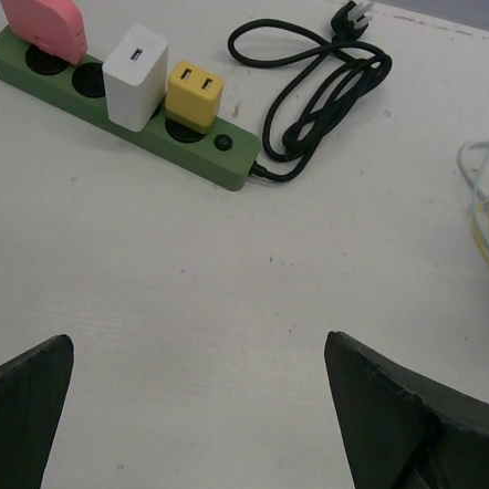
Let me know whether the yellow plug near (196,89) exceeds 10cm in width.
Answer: No
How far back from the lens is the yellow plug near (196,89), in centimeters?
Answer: 32.7cm
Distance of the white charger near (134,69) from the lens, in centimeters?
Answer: 31.1cm
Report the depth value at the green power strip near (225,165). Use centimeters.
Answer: 36.5cm
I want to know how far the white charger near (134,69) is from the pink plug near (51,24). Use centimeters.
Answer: 8.5cm
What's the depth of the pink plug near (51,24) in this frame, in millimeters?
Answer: 331mm
